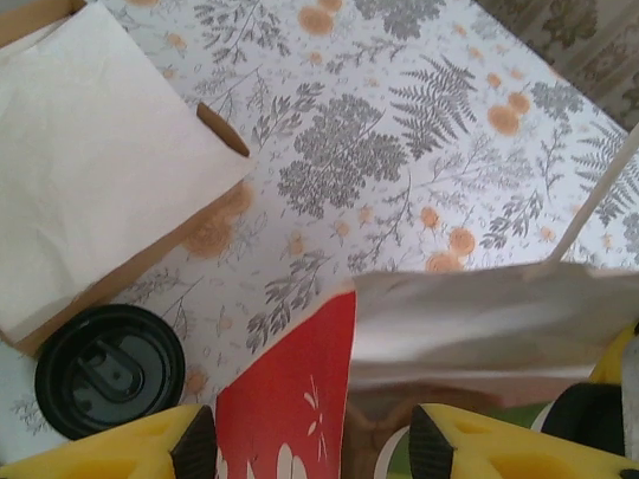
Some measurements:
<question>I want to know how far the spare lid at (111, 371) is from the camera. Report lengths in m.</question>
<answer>0.300 m</answer>
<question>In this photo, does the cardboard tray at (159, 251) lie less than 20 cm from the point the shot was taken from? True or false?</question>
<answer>false</answer>
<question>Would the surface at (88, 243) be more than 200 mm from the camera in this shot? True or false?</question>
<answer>true</answer>
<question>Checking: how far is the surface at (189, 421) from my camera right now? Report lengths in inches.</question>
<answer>3.1 in</answer>
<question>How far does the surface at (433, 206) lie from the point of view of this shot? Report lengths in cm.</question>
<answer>45.8 cm</answer>
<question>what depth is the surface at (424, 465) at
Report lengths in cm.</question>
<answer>8.4 cm</answer>
